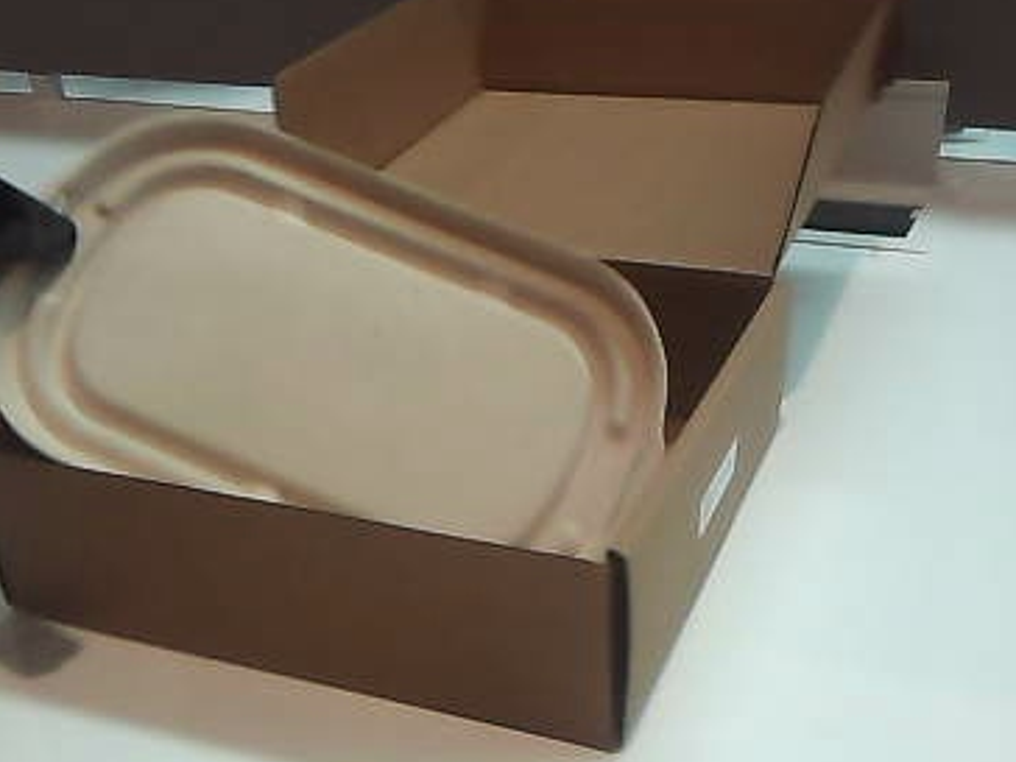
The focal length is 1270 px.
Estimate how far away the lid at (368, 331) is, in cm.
37.1
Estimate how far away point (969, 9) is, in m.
0.68
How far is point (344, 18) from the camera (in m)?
0.84
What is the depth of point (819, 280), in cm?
59.0
